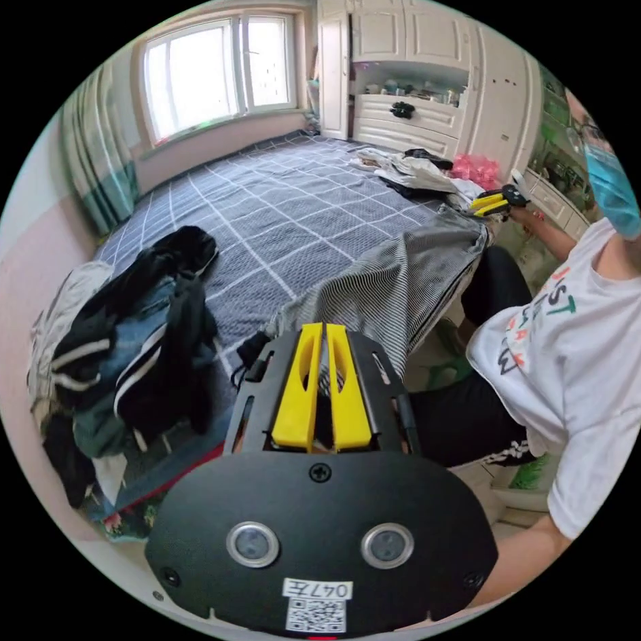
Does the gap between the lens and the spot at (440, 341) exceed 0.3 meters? yes
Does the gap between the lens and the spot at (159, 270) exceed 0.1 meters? yes
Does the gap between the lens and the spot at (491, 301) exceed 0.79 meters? no
